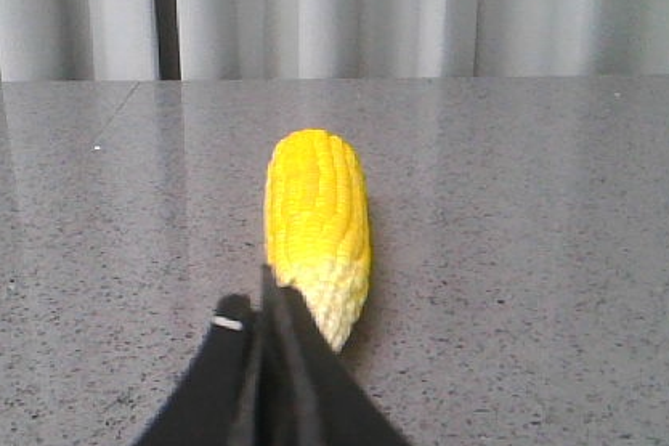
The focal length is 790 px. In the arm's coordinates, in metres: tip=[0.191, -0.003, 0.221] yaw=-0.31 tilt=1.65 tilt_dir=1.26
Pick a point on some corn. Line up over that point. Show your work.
Corn: pixel (316, 214)
Spot straight below the gripper: below the image
Offset right in the image ≈ 0.020 m
Offset up in the image ≈ 0.208 m
Image right, in the arm's axes = (cos(yaw), sin(yaw)) = (cos(-0.31), sin(-0.31)) = (0.952, -0.305)
Image up, in the arm's axes = (-sin(yaw), cos(yaw)) = (0.305, 0.952)
Move = offset right · image right + offset up · image up = 0.020 · (0.952, -0.305) + 0.208 · (0.305, 0.952) = (0.082, 0.192) m
New position = tip + move = (0.191, -0.003) + (0.082, 0.192) = (0.273, 0.189) m
Length of the move = √(0.082² + 0.192²) = 0.209 m
Lined up before the move (within 0.02 m)? 0.209 ≥ 0.02, so no
